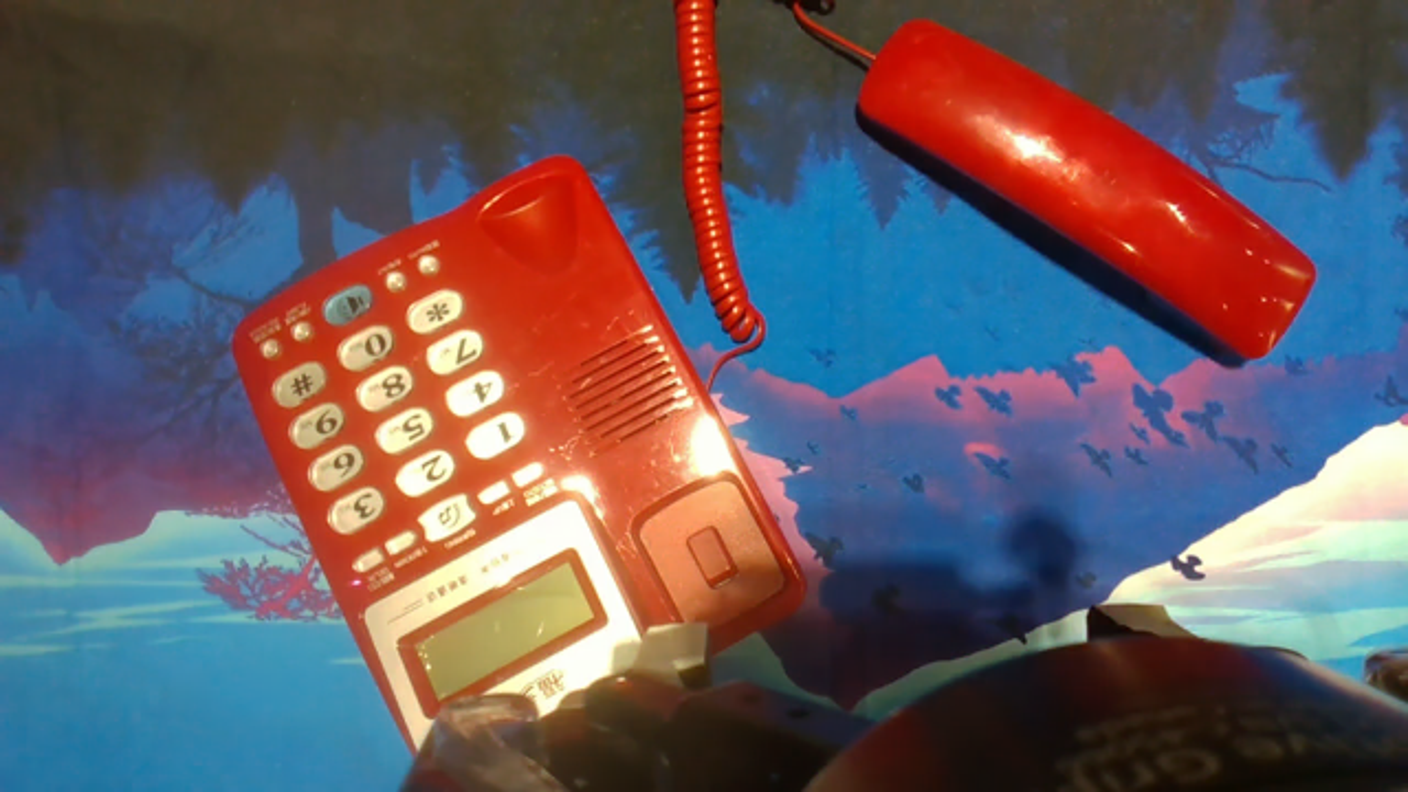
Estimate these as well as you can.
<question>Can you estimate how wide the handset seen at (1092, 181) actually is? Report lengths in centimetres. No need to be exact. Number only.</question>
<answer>6</answer>
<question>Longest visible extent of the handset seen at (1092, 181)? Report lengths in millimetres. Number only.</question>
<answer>195</answer>
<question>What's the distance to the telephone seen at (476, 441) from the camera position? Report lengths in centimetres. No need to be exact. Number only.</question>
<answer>38</answer>
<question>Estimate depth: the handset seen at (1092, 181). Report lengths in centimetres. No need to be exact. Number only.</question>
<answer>38</answer>
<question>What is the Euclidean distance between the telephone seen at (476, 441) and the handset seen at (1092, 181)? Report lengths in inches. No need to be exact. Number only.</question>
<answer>10</answer>
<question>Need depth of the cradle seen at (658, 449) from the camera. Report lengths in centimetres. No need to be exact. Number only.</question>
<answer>38</answer>
